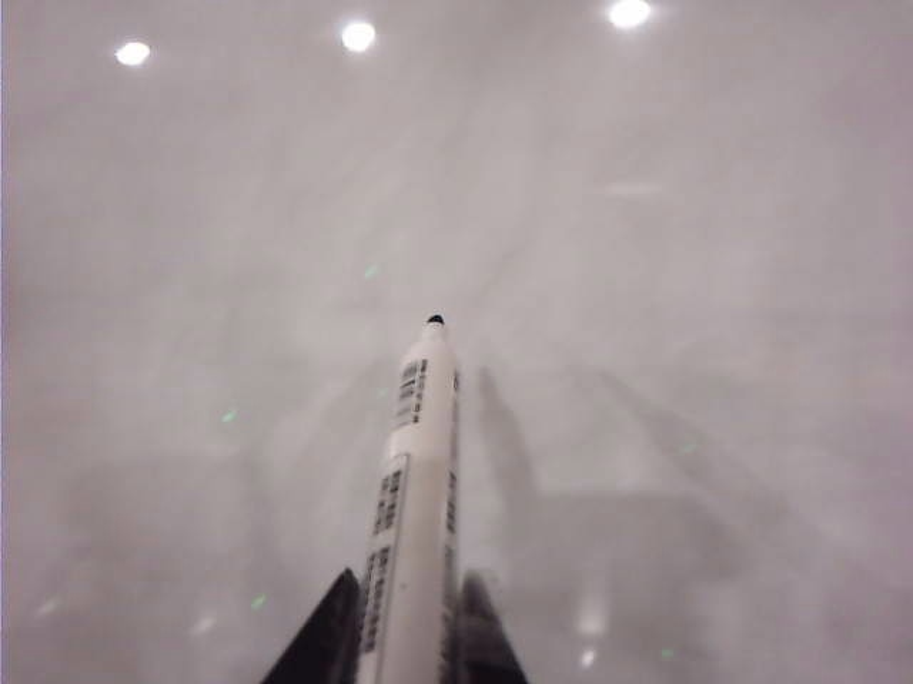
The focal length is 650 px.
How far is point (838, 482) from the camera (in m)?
0.212
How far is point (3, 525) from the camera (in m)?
0.312
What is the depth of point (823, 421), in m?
0.210
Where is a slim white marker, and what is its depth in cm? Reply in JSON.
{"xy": [410, 576], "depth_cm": 9.5}
